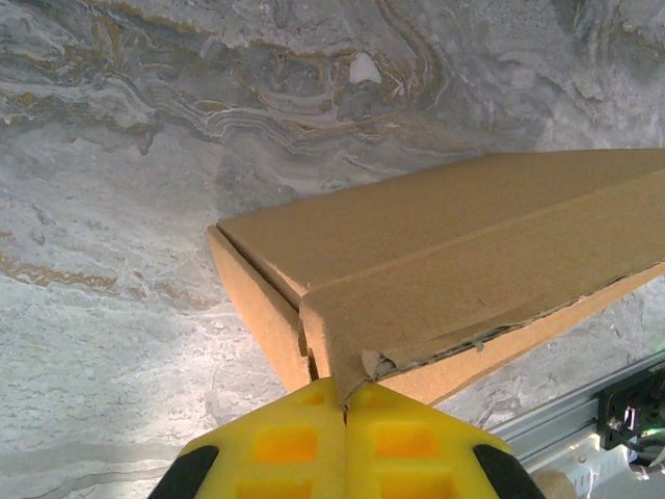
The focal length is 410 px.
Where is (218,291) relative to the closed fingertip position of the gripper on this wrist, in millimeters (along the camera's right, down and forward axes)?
(-69, -11, 140)

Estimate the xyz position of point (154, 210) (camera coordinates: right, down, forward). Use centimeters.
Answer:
(-9.5, -2.1, 21.1)

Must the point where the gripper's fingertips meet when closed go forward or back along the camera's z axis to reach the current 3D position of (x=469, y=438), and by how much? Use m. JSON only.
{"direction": "back", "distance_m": 0.029}

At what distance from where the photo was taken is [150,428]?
231 mm

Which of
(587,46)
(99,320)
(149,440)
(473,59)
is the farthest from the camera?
(587,46)

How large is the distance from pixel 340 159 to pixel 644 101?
306 mm

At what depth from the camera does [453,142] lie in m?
0.28

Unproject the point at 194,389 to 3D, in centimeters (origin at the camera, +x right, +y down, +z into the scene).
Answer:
(-8.4, 8.2, 23.8)

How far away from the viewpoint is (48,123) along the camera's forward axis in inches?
7.31

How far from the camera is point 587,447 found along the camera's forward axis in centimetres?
42.0

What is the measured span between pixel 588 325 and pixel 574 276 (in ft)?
1.11

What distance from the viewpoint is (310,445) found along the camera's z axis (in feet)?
0.23

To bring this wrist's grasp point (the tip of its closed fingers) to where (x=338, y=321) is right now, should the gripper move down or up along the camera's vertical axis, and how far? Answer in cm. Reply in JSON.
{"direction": "up", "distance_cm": 1.8}

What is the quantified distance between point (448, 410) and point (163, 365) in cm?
22.2

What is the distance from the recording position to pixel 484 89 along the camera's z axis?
28.5 cm

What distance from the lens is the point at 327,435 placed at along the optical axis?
6.6cm

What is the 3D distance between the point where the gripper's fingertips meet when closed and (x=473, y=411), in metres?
0.29

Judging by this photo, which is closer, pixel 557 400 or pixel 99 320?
pixel 99 320

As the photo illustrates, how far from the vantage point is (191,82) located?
0.21 metres

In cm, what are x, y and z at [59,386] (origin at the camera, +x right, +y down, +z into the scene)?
(-14.3, 7.0, 20.7)

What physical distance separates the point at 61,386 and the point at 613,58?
17.89 inches

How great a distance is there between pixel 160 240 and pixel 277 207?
0.07 meters

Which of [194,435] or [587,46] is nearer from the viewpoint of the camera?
[194,435]

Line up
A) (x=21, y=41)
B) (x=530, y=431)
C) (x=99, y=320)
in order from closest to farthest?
(x=21, y=41) < (x=99, y=320) < (x=530, y=431)

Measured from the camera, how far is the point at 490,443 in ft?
0.20

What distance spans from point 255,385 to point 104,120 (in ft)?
0.56

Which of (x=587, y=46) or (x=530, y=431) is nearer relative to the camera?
(x=587, y=46)
